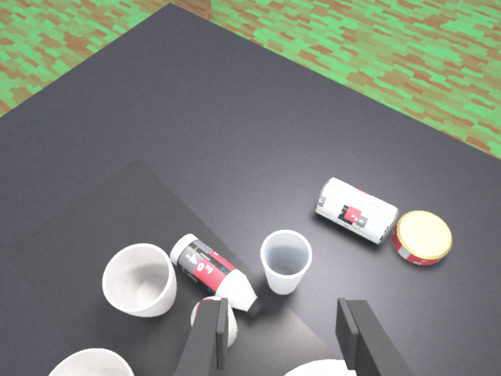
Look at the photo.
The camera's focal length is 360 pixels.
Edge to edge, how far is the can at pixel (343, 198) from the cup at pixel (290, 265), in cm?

9.7 cm

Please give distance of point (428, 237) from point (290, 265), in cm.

22.3 cm

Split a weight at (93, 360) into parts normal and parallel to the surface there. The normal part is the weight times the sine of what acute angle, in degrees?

15°

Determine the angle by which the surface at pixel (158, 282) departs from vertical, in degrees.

90°

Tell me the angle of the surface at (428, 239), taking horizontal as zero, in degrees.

0°

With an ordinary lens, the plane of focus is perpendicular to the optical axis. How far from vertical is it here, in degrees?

58°

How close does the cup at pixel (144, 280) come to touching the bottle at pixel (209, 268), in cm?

1.4 cm

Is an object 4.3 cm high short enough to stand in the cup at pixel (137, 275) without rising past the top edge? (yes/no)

yes

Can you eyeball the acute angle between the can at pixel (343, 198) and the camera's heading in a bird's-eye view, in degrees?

54°

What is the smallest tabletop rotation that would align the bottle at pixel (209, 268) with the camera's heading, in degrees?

48°

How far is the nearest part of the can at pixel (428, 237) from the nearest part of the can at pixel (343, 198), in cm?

0.7 cm

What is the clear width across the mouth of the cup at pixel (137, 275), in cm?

8.6 cm

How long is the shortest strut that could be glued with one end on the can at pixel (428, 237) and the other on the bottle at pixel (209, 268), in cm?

23.3 cm

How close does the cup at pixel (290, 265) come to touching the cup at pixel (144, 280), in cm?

12.2 cm

